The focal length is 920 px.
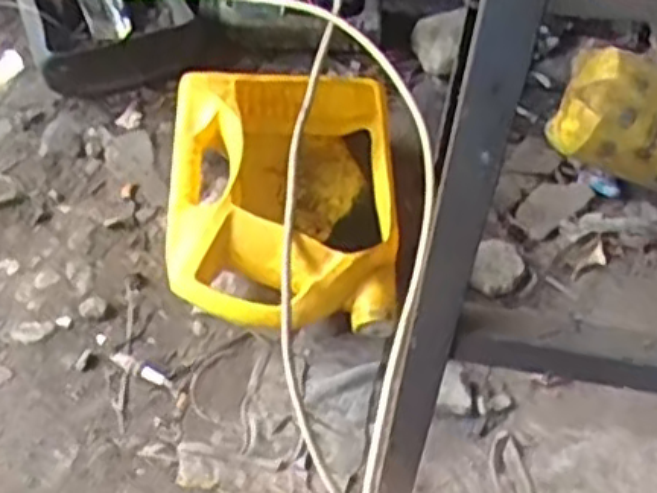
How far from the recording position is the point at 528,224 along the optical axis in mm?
1013

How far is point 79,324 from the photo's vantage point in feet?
3.072

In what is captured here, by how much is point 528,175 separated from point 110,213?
474 millimetres

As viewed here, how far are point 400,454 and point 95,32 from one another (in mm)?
725

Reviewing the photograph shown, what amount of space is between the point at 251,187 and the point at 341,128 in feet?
0.439

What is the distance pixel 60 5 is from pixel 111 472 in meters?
0.622

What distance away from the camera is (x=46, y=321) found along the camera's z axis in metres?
0.938

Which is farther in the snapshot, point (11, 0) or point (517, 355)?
point (11, 0)

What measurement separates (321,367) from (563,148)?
373 millimetres

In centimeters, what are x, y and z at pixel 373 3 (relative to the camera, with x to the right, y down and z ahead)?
(5.6, -30.0, 113.4)

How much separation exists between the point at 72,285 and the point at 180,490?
0.861ft

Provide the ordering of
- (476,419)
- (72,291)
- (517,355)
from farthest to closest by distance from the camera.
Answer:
1. (72,291)
2. (476,419)
3. (517,355)

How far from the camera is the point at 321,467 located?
2.630 feet

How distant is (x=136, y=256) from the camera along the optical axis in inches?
39.04

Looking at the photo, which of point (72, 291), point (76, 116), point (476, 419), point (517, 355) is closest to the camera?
point (517, 355)

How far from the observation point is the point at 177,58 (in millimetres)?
1126

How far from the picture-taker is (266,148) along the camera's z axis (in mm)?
1045

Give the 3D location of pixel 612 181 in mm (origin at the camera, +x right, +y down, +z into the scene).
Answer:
(325, -74, 1046)

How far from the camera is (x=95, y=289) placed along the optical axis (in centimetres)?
96.0

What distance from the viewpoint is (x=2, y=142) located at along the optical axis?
3.550ft

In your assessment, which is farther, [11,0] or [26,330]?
[11,0]

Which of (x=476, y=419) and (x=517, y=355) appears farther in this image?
(x=476, y=419)

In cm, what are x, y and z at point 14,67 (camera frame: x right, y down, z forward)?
(-38.6, -22.0, 113.7)
